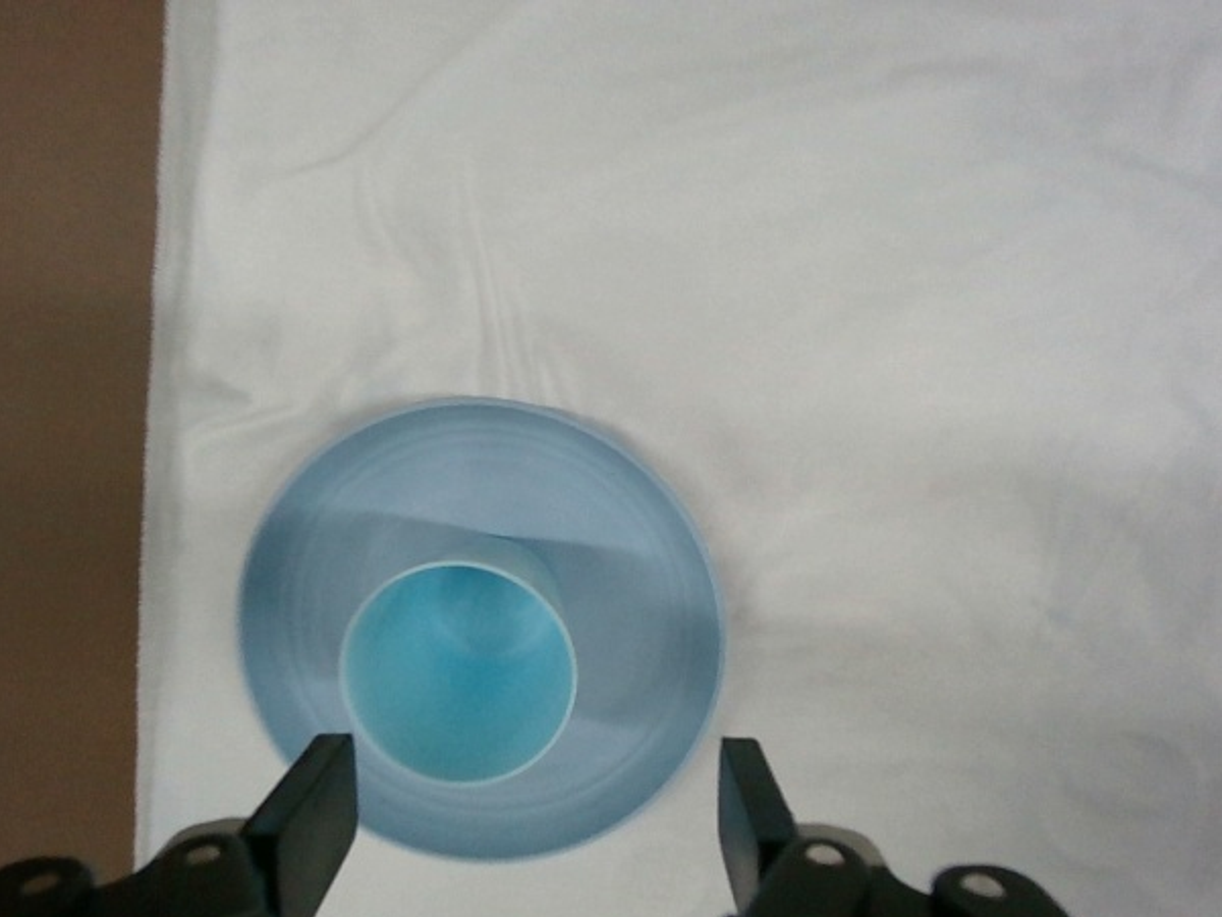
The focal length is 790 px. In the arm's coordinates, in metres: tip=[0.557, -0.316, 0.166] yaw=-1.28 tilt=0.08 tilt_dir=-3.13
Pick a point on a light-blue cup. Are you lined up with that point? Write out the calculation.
Light-blue cup: at (459, 671)
Spot straight below the gripper: (569, 582)
Gap right in the picture ~ -0.043 m
Gap up in the picture ~ -0.030 m
Picture right, in the arm's axes = (cos(yaw), sin(yaw)) = (cos(-1.28), sin(-1.28)) = (0.287, -0.958)
Picture up, in the arm's axes = (-sin(yaw), cos(yaw)) = (0.958, 0.287)
Move = gap right * picture right + gap up * picture up = -0.043 * (0.287, -0.958) + (-0.030) * (0.958, 0.287) = (-0.041, 0.033) m
New position = tip + move = (0.557, -0.316) + (-0.041, 0.033) = (0.516, -0.283) m
Length of the move = sqrt((-0.041)**2 + 0.033**2) = 0.053 m
Lined up (within 0.02 m)? 0.053 >= 0.02, so no
